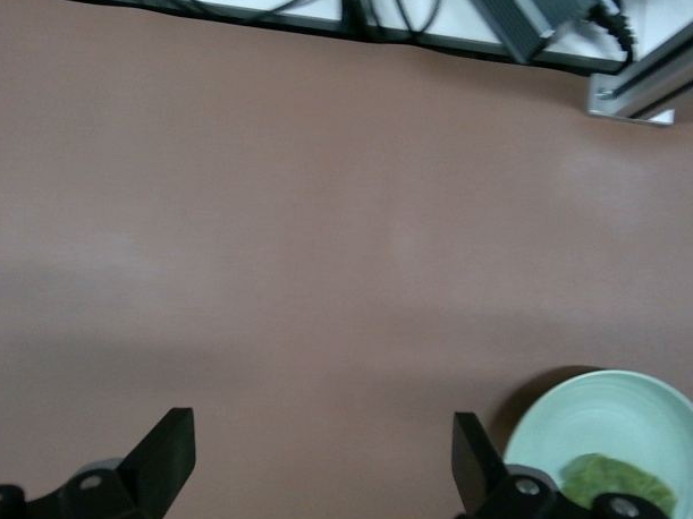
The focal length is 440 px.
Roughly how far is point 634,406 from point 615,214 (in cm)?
17.7

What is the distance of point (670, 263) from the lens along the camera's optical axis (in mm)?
408

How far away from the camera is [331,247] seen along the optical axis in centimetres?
39.3

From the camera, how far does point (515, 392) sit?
39.1 cm

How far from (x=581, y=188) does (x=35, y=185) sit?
1.615 feet

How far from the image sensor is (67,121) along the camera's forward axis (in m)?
0.39

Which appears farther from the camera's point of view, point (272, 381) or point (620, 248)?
point (620, 248)

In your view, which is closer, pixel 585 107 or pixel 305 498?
pixel 305 498

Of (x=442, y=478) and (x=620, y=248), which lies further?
(x=620, y=248)

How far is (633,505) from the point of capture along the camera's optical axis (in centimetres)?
9.5

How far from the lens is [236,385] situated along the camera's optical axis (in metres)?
0.38

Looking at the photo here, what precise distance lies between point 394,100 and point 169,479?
1.190 feet

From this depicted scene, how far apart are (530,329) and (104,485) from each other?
1.207 ft

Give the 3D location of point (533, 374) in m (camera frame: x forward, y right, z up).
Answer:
(0.393, 0.170, -0.104)

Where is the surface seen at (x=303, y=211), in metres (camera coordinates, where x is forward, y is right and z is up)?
(0.394, -0.038, 0.043)

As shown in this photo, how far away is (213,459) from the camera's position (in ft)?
1.22

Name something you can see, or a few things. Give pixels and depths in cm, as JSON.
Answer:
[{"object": "lettuce", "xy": [615, 479], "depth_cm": 37.7}]

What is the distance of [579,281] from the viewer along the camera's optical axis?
402 millimetres
